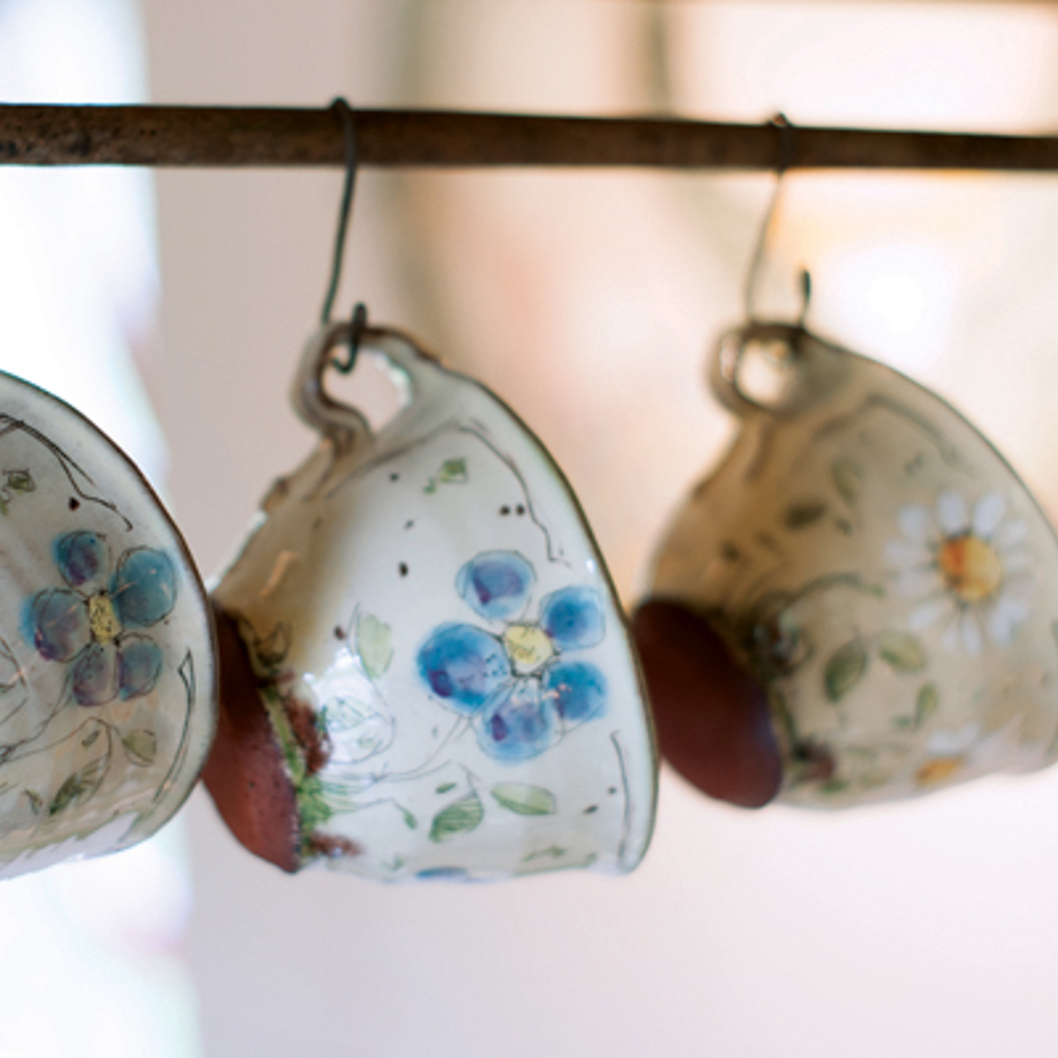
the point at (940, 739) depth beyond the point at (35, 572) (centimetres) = 8.4
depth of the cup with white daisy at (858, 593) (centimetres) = 42.2
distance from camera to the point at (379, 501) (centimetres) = 37.7
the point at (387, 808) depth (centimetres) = 37.6
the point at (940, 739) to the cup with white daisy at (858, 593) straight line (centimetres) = 3.3
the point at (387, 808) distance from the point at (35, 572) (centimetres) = 7.9
